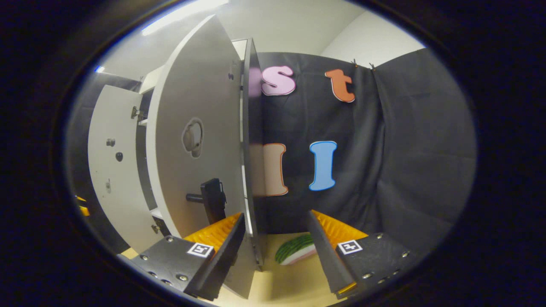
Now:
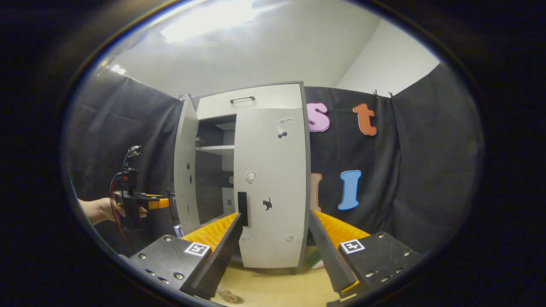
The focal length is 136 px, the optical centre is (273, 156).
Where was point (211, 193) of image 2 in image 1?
hidden
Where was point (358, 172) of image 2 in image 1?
[332, 143]
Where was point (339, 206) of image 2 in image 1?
[311, 186]
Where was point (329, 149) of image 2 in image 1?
[295, 114]
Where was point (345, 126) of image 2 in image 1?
[315, 90]
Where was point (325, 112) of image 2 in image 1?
[290, 75]
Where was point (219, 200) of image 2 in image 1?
hidden
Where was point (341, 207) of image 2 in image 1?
[312, 186]
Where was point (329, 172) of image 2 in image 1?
[295, 142]
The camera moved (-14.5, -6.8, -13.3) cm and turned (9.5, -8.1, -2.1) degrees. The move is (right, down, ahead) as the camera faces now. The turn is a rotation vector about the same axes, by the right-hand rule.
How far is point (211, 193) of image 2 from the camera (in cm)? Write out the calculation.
In image 1: hidden, so can't triangulate
Depth by eye ≈ 68.1 cm
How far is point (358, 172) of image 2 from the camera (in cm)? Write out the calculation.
In image 1: (332, 143)
Lens distortion: too large to triangulate
Depth by eye ≈ 77.8 cm
